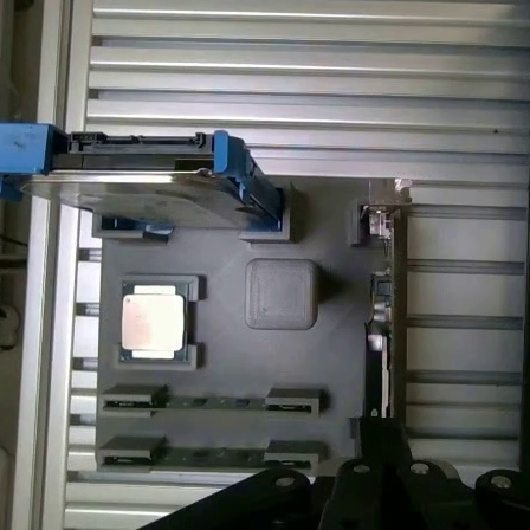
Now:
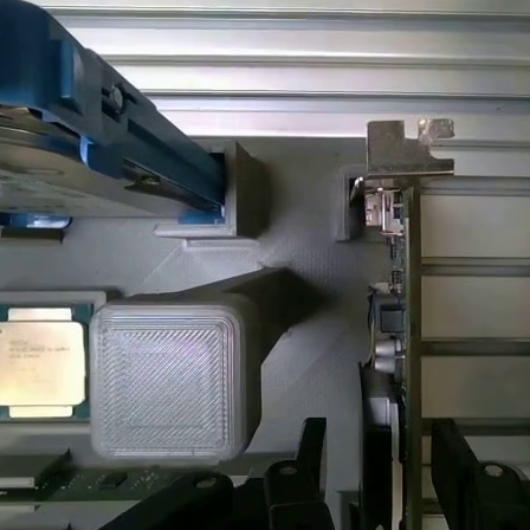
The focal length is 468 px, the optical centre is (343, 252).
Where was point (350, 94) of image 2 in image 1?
[361, 148]
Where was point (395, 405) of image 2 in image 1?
[385, 337]
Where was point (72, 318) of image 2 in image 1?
[176, 293]
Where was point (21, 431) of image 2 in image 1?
[139, 367]
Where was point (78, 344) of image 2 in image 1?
[179, 310]
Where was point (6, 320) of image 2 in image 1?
[133, 293]
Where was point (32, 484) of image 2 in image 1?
[149, 399]
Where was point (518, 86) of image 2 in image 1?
[475, 145]
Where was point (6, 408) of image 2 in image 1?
[130, 351]
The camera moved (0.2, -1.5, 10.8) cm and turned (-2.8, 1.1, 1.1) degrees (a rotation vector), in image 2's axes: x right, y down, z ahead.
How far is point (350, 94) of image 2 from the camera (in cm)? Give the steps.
In image 1: (361, 148)
Lens distortion: small
Without the rotation = (361, 148) rotated by (2.8, -1.1, -1.1) degrees = (350, 124)
Parallax in y = 124 - 94 = 30 px
Pixels from centre = 124 - 252 = -128 px
Depth = (focal length × move down - pixels from centre × move ahead) / parallax = (468 × (-1.5) - (-128) × 10.8) / 30 = (-702 - (-1382.4)) / 30 = 680.4 / 30 = 22.7 cm
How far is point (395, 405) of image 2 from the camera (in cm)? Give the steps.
In image 1: (385, 337)
Lens distortion: small
Without the rotation = (385, 337) rotated by (2.8, -1.1, -1.1) degrees = (377, 313)
Parallax in y = 313 - 405 = -92 px
Pixels from centre = 313 - 252 = 61 px
Depth = (focal length × move down - pixels from centre × move ahead) / parallax = (468 × (-1.5) - 61 × 10.8) / (-92) = (-702 - 658.8) / (-92) = -1360.8 / (-92) = 14.8 cm
